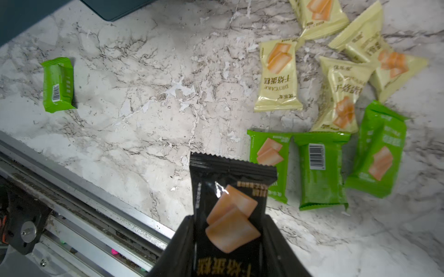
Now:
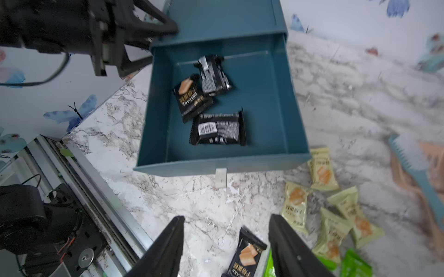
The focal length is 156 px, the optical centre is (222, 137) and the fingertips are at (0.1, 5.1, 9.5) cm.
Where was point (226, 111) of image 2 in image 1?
out of view
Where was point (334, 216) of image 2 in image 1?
[343, 62]
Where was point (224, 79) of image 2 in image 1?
out of view
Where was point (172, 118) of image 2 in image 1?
out of view
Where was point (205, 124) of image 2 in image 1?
out of view
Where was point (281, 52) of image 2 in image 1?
out of view
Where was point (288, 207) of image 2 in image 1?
[267, 80]
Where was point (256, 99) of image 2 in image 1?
out of view
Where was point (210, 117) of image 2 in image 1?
out of view
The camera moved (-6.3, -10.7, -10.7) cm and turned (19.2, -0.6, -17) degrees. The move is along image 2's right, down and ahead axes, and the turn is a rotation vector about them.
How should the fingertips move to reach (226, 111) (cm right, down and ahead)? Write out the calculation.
Match in image 1: out of view, so can't triangulate
Depth ≈ 24.1 cm
Right of the camera ≈ 0.6 cm
Down from the camera ≈ -3.8 cm
Offset = (right, down, depth) − fingertips = (0.6, -3.8, 24.1) − (0.1, 5.1, 9.5) = (0.5, -8.9, 14.6) cm
Between the fingers? no
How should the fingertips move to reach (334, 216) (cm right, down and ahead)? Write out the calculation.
Match in image 1: (343, 62)
Lens distortion: small, but non-square pixels can throw off triangulation
Depth ≈ 26.8 cm
Right of the camera ≈ 19.2 cm
Down from the camera ≈ 12.7 cm
Offset = (right, down, depth) − fingertips = (19.2, 12.7, 26.8) − (0.1, 5.1, 9.5) = (19.1, 7.6, 17.3) cm
Between the fingers? no
